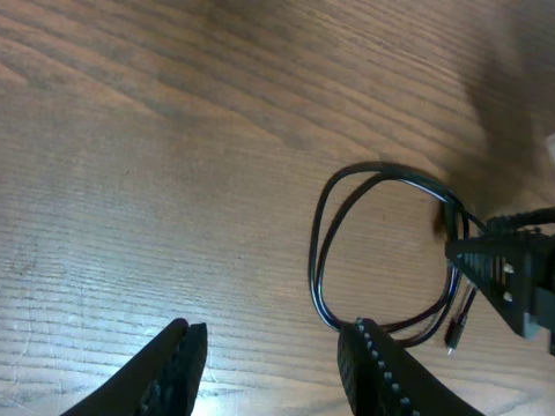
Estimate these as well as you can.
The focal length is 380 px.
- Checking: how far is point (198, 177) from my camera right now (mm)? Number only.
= 252
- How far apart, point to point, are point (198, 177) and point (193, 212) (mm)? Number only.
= 24
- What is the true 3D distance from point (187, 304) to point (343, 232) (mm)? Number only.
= 126
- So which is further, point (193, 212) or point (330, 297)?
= point (330, 297)
